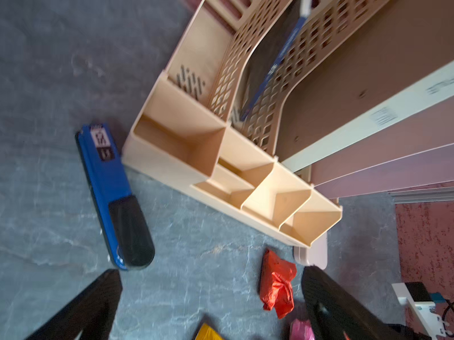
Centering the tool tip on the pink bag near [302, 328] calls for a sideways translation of 0.151 meters right.
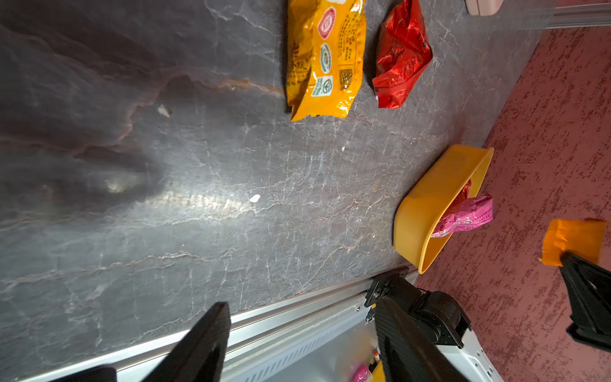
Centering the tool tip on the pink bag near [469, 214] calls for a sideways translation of 0.255 meters right.
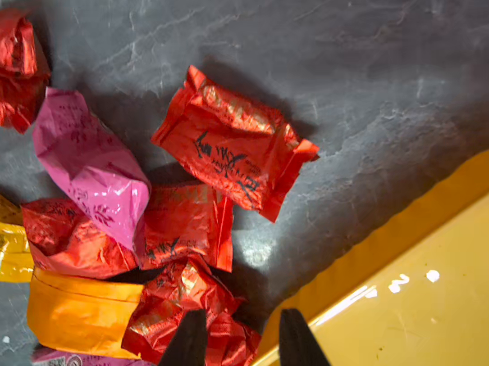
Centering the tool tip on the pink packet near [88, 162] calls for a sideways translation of 0.091 meters left.
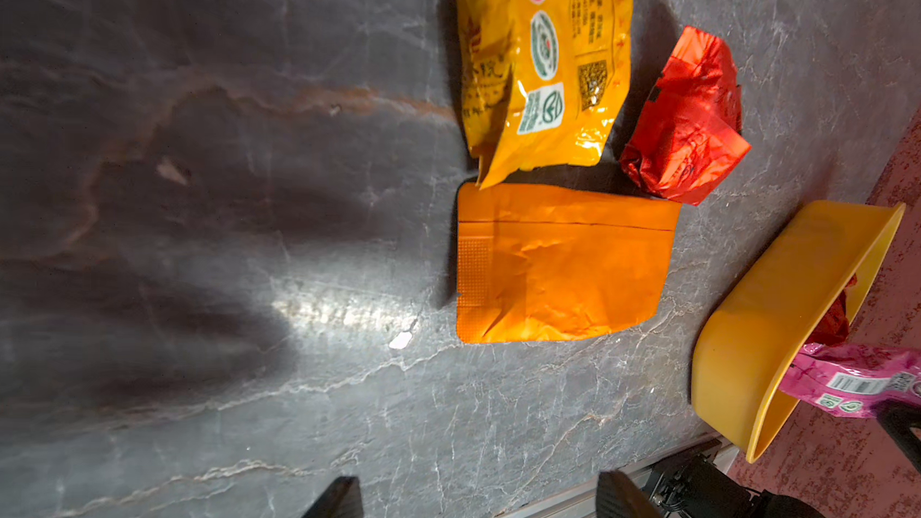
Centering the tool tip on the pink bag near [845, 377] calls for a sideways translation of 0.273 meters right.
